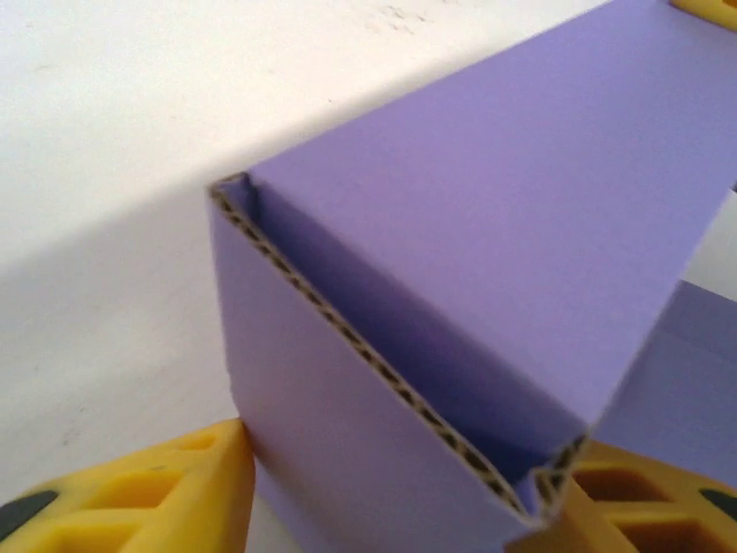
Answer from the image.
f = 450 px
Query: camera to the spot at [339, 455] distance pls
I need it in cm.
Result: 7.1 centimetres.
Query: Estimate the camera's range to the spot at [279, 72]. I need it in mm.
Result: 211 millimetres.
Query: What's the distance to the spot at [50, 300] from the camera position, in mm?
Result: 130 millimetres.
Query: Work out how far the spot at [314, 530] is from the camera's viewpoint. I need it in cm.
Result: 9.8 centimetres.
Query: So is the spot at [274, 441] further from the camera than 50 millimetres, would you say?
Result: Yes.
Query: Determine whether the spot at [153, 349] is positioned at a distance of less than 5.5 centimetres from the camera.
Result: No.
